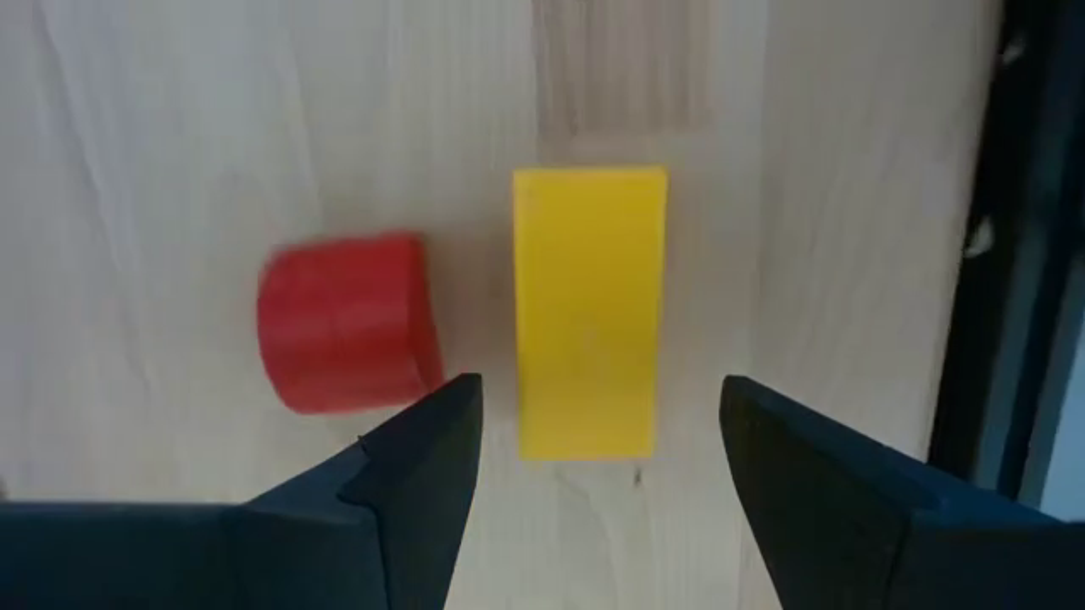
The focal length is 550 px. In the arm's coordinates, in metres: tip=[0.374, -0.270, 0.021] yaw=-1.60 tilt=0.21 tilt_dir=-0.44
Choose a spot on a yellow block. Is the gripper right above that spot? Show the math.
Yellow block: pixel (589, 310)
Spot straight below the gripper: (593, 397)
Offset right in the picture ≈ -0.002 m
Offset up in the picture ≈ 0.019 m
Picture right, in the arm's axes = (cos(yaw), sin(yaw)) = (cos(-1.60), sin(-1.60)) = (-0.029, -1.000)
Picture up, in the arm's axes = (-sin(yaw), cos(yaw)) = (1.000, -0.029)
Move = offset right × picture right + offset up × picture up = -0.002 × (-0.029, -1.000) + 0.019 × (1.000, -0.029) = (0.019, 0.001) m
New position = tip + move = (0.374, -0.270) + (0.019, 0.001) = (0.393, -0.269) m
Distance to move = √(0.019² + 0.001²) = 0.019 m
Lined up (within 0.02 m)? 0.019 < 0.02, so yes
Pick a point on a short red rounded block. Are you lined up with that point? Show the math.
Short red rounded block: pixel (346, 321)
Spot straight below the gripper: (593, 397)
Offset right in the picture ≈ -0.051 m
Offset up in the picture ≈ 0.017 m
Picture right, in the arm's axes = (cos(yaw), sin(yaw)) = (cos(-1.60), sin(-1.60)) = (-0.029, -1.000)
Picture up, in the arm's axes = (-sin(yaw), cos(yaw)) = (1.000, -0.029)
Move = offset right × picture right + offset up × picture up = -0.051 × (-0.029, -1.000) + 0.017 × (1.000, -0.029) = (0.018, 0.051) m
New position = tip + move = (0.374, -0.270) + (0.018, 0.051) = (0.392, -0.219) m
Distance to move = √(0.018² + 0.051²) = 0.054 m
Lined up (within 0.02 m)? 0.054 ≥ 0.02, so no
